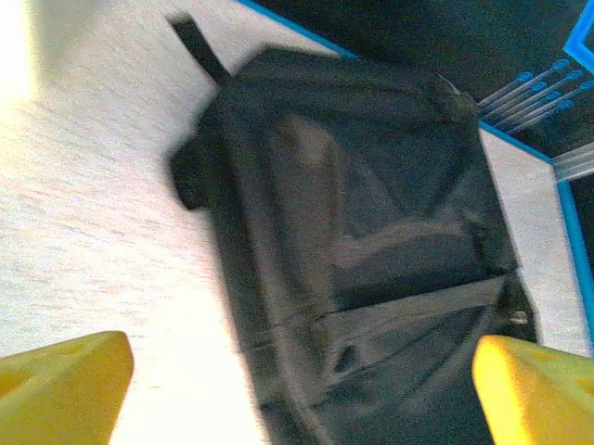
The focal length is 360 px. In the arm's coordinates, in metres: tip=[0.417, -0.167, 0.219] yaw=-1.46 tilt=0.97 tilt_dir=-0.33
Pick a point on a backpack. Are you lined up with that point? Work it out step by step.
Backpack: at (339, 171)
Going straight down, the gripper lands at: (154, 357)
Error right in the picture ≈ 0.096 m
Error up in the picture ≈ 0.132 m
Picture right, in the arm's axes = (cos(yaw), sin(yaw)) = (cos(-1.46), sin(-1.46)) = (0.111, -0.994)
Picture up, in the arm's axes = (-sin(yaw), cos(yaw)) = (0.994, 0.111)
Move = error right × picture right + error up × picture up = 0.096 × (0.111, -0.994) + 0.132 × (0.994, 0.111) = (0.142, -0.081) m
New position = tip + move = (0.417, -0.167) + (0.142, -0.081) = (0.559, -0.248) m
Distance to move = √(0.142² + (-0.081)²) = 0.163 m
Lined up (within 0.02 m)? 0.163 ≥ 0.02, so no
